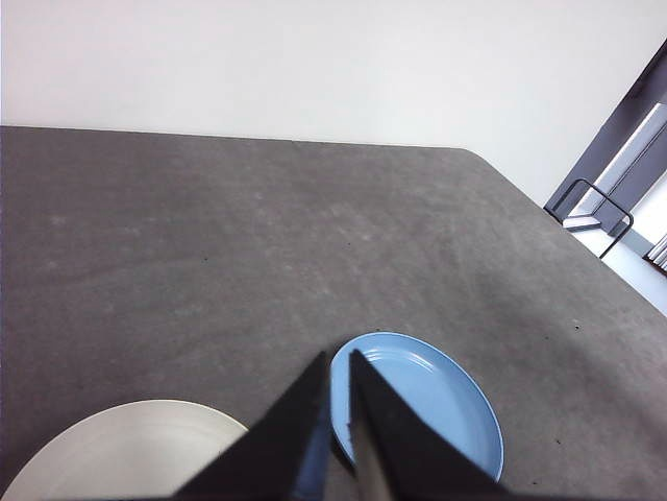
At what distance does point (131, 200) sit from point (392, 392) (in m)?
0.60

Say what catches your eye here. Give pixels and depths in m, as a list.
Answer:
- blue plate (427,401): 0.534 m
- white plate (126,450): 0.383 m

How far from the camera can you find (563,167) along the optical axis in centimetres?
153.9

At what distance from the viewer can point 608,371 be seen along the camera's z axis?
0.72 metres

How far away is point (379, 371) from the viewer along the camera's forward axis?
542 millimetres

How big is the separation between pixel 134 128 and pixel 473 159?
2.642 ft

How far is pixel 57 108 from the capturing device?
652 mm

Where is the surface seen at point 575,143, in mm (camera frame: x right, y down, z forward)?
(728, -334, 1479)

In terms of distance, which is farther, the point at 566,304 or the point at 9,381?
the point at 566,304

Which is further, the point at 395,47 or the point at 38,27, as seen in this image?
the point at 395,47

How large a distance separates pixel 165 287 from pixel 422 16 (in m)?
0.68

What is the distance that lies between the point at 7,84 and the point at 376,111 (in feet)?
2.05

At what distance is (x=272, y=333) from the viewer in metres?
0.53

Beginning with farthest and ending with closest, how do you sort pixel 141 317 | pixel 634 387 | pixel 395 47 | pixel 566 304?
pixel 395 47 > pixel 566 304 > pixel 634 387 > pixel 141 317

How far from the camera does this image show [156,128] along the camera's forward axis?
0.75 m

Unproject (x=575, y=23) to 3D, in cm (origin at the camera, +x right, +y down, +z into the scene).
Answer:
(55.0, -53.5, 111.6)

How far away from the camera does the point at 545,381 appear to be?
647mm

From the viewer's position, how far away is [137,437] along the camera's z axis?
39.0 cm
